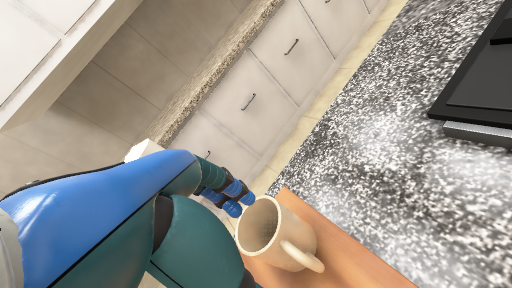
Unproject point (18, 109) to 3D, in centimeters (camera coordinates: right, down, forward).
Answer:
(-133.2, -19.4, 121.1)

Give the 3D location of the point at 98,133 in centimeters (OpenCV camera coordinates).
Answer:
(-148.9, -9.9, 204.1)

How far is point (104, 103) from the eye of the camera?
2001 millimetres

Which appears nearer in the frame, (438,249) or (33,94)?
(438,249)

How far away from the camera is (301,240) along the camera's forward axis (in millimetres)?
273

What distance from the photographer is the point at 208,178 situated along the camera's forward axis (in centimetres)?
14.9

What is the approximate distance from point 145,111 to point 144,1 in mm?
988

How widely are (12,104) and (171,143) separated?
2.788ft

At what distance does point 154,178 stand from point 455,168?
0.329 metres

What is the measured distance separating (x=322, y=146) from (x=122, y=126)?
223.0 cm

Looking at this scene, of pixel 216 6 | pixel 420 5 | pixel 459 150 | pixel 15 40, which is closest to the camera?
pixel 459 150

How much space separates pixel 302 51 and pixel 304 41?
82 mm

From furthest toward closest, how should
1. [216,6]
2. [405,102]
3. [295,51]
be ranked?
[216,6] → [295,51] → [405,102]

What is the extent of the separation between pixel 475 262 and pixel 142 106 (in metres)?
2.410

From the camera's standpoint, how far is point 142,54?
2036mm

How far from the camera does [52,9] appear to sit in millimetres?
1156

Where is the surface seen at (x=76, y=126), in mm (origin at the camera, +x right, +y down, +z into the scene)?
(-1623, -158, 1951)

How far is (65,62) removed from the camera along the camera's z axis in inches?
51.63

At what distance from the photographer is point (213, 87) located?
162.8 centimetres

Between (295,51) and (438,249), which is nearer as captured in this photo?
(438,249)

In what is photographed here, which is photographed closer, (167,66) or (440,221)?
(440,221)

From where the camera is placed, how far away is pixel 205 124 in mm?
1663

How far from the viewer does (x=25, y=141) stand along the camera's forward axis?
1820 millimetres
